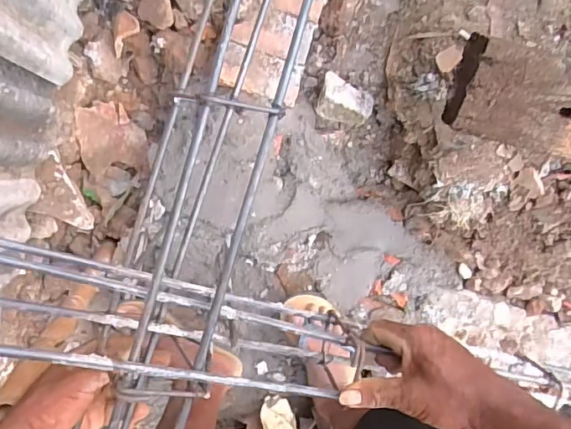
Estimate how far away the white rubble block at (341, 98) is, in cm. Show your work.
Edges: (319, 94), (373, 109)
Actual span ≈ 11.6 cm
Span in pixels = sqrt((373 - 319)^2 + (109 - 94)^2) = 56 px
Focal length ≈ 510 px
Depth = focal length * actual span / span in pixels = 510 * 11.6 / 56 = 105.6 cm
